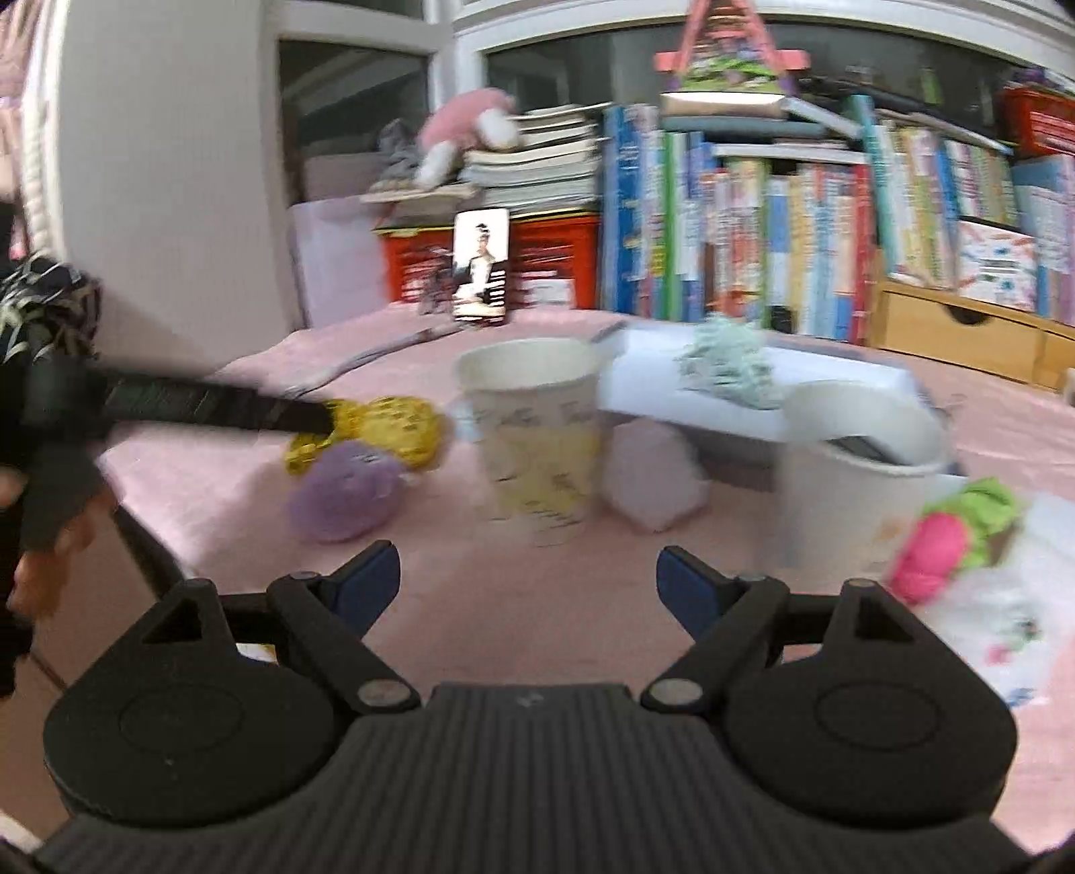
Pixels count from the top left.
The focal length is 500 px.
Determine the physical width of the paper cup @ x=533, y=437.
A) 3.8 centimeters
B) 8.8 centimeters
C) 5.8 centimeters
C)
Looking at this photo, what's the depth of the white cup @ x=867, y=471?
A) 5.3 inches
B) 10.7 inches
A)
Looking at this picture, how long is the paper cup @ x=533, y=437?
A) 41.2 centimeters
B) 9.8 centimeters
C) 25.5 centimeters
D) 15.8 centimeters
B)
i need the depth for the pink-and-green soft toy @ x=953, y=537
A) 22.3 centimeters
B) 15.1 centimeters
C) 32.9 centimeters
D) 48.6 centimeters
B)
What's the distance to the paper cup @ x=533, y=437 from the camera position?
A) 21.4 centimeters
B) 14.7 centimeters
A)
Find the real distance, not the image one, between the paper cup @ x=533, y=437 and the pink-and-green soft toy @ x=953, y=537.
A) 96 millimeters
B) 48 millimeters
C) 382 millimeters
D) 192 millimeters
D)
